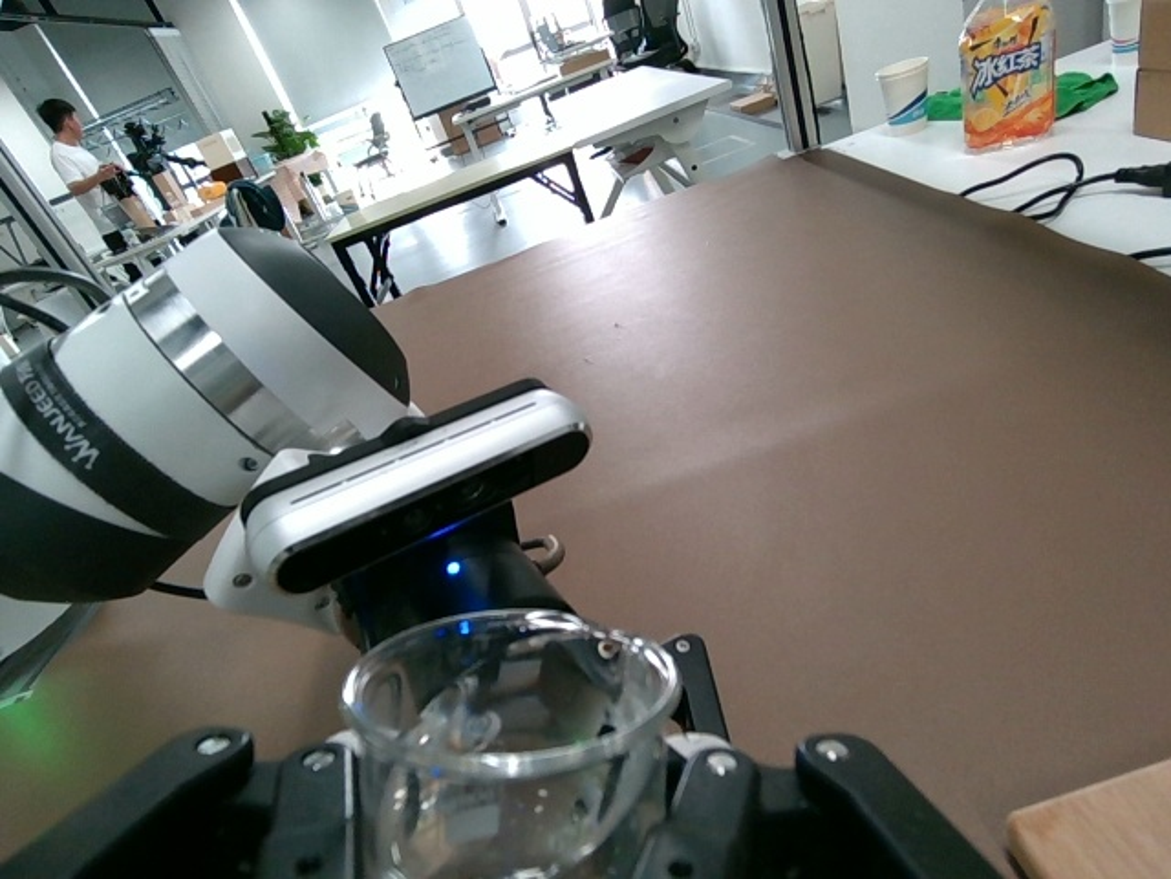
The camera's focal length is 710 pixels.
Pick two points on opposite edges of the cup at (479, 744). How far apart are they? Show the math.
True span ≈ 5.2 cm
Opposite edges: (361, 744), (663, 744)
Span in the image = 663 - 361 = 302 px
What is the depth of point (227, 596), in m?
0.227
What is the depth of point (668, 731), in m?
0.156
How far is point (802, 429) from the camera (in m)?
0.512
